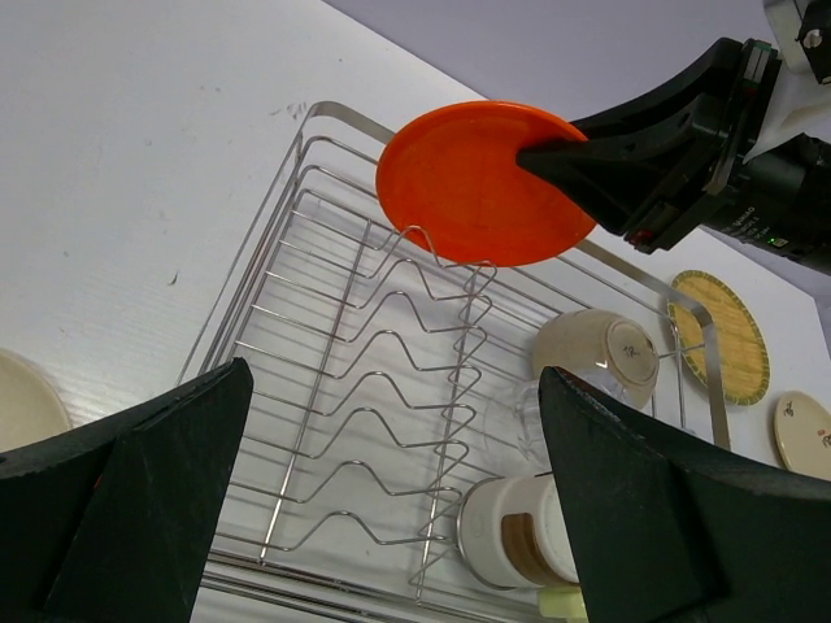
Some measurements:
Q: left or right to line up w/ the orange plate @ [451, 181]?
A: Right.
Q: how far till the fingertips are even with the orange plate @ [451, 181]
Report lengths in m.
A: 0.206 m.
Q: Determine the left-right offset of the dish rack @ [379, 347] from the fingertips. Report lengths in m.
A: Left by 0.025 m.
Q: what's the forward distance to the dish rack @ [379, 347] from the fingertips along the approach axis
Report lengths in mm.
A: 169 mm.
